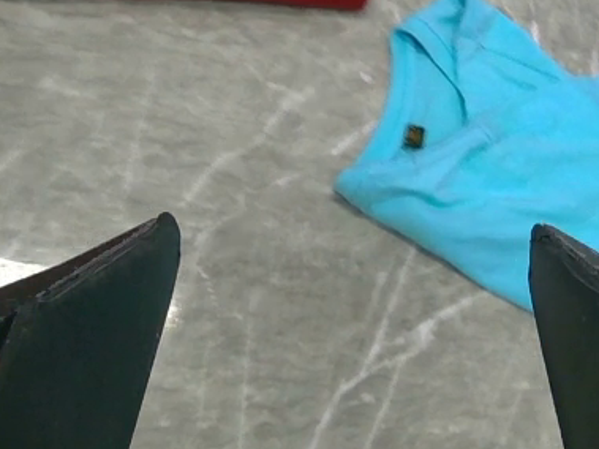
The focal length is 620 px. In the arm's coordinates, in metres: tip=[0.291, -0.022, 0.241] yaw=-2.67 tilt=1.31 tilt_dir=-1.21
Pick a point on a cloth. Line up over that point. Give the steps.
Cloth: pixel (527, 143)
Spot straight below the gripper: (212, 343)
Gap right in the image ≈ 0.210 m
Gap up in the image ≈ 0.154 m
Image right, in the arm's axes = (cos(yaw), sin(yaw)) = (cos(-2.67), sin(-2.67)) = (-0.891, -0.454)
Image up, in the arm's axes = (-sin(yaw), cos(yaw)) = (0.454, -0.891)
Move = gap right * image right + gap up * image up = 0.210 * (-0.891, -0.454) + 0.154 * (0.454, -0.891) = (-0.117, -0.233) m
New position = tip + move = (0.291, -0.022) + (-0.117, -0.233) = (0.174, -0.255) m
Distance to move = sqrt((-0.117)^2 + (-0.233)^2) = 0.261 m
Already lined up (within 0.02 m)? 0.261 >= 0.02, so no
